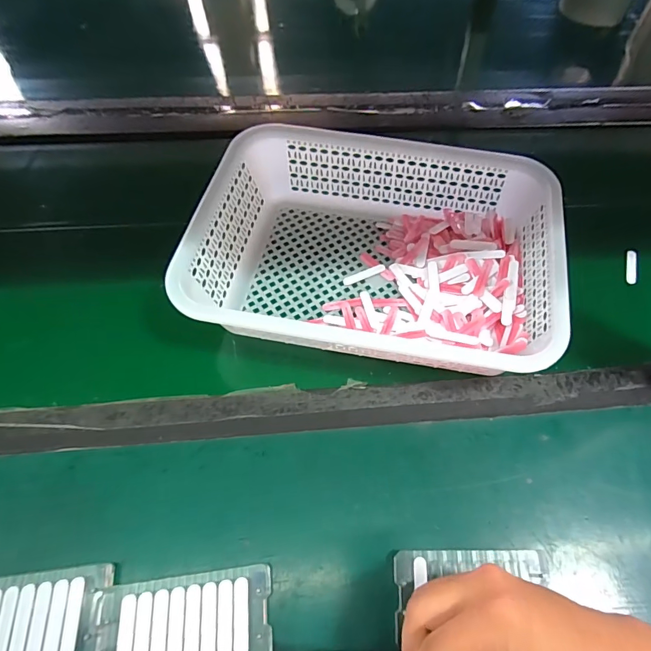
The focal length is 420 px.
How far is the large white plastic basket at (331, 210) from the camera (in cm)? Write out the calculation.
Edge pixels: (166, 271), (571, 331)
Real size ≈ 43.6 cm
Size in the image = √((571 - 166)² + (331 - 271)²) = 409 px
Distance = focal length × real size / size in the image = 420 × 43.6 / 409 = 44.8 cm
